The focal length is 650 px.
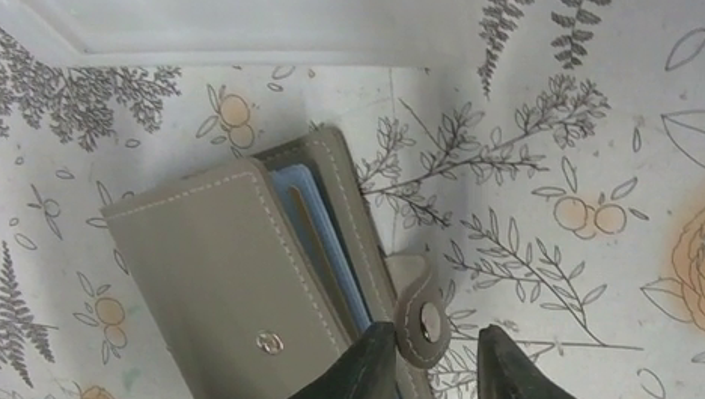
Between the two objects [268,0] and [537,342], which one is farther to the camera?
[537,342]

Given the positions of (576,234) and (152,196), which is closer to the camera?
(576,234)

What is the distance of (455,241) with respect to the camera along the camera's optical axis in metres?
0.187

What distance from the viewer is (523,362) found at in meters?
0.113

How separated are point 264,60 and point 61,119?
0.345ft

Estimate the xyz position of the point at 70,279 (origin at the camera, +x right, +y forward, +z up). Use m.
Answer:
(-0.102, 0.251, -0.030)

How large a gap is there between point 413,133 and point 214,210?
2.33 inches

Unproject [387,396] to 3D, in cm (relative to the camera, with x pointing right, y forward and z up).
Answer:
(0.7, 12.9, -4.0)

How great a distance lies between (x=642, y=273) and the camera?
0.547 ft

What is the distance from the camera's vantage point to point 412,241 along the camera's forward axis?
0.631ft

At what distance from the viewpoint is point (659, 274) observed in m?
0.165

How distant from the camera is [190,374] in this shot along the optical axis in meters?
0.215

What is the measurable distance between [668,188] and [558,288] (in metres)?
0.040

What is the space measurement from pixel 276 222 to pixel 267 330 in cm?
3.6

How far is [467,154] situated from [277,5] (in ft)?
0.211

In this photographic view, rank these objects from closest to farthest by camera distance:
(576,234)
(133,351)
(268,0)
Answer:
(268,0) < (576,234) < (133,351)

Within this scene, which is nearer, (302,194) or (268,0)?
(268,0)

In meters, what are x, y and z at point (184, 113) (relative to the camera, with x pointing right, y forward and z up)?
(-0.051, 0.215, 0.026)

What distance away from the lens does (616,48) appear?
0.521 ft

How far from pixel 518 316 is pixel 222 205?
0.294 ft

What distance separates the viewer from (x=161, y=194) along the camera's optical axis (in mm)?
195

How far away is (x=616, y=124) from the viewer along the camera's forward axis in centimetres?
16.2

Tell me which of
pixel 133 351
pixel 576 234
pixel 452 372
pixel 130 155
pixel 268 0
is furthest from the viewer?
pixel 133 351
